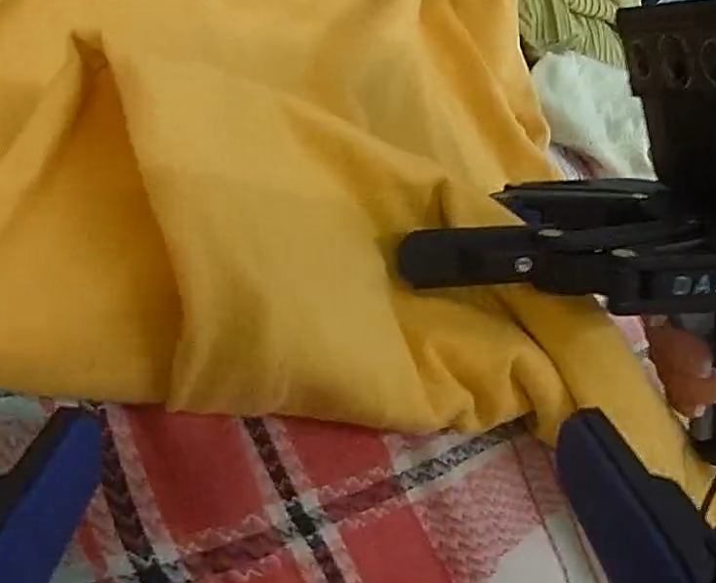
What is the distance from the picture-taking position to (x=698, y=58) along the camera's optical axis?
0.585 feet

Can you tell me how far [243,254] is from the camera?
5.49 inches

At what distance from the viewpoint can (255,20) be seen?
0.674 ft

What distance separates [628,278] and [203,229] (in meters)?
0.114

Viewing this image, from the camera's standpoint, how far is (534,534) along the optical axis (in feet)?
0.645

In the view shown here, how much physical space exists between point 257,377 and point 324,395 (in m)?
0.022

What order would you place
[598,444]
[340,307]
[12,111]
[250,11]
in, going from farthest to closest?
[250,11] > [340,307] > [12,111] > [598,444]

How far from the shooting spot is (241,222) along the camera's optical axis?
14.3cm

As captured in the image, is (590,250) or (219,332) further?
(590,250)

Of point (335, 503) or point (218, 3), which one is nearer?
point (335, 503)

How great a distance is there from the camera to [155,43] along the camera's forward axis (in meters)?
0.164

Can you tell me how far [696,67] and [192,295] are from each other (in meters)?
0.185

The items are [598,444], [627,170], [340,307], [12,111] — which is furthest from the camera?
[627,170]

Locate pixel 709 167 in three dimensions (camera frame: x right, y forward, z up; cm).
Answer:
(13.2, 19.5, 4.4)

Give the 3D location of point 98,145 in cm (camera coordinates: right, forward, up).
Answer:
(-6.4, 13.6, 3.5)

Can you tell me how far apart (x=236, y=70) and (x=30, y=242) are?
0.097m

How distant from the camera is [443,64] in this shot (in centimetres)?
32.3

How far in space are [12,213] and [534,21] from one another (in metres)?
0.428

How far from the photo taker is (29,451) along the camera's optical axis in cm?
8.9

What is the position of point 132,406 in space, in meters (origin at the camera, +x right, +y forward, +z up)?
(-0.051, 0.130, -0.027)

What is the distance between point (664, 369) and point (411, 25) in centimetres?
19.7

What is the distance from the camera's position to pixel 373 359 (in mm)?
162

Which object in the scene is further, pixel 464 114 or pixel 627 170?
pixel 627 170
